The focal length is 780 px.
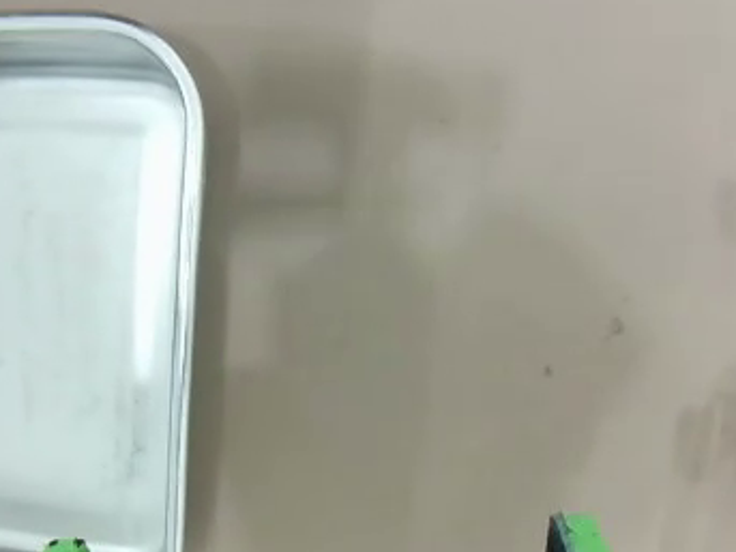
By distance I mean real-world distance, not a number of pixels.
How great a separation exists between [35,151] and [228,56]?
0.07 m

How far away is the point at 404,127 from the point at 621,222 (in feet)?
0.24

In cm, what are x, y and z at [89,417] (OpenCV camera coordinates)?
(-9.3, 4.6, 24.5)

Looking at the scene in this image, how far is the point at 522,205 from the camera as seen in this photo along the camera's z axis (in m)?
0.24

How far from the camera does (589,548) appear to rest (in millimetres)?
119

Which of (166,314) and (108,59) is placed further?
(166,314)

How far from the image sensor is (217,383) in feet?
0.80

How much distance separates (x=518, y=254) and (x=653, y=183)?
50mm

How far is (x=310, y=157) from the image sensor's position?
236mm

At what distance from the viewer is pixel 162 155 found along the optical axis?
0.769 ft

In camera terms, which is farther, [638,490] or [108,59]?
[638,490]

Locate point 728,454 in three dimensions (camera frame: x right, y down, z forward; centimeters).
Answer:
(12.8, 5.9, 25.1)

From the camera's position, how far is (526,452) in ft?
0.82

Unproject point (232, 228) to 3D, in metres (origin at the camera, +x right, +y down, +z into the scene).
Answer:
(-0.041, -0.015, 0.238)

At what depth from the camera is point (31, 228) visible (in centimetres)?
23.7

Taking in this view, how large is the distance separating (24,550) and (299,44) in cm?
20.0

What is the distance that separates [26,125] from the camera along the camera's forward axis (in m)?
0.23

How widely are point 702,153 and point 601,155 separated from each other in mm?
35

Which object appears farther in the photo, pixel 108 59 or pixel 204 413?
pixel 204 413

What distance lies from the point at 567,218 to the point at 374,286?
0.06 m

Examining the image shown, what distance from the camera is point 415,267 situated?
0.24m
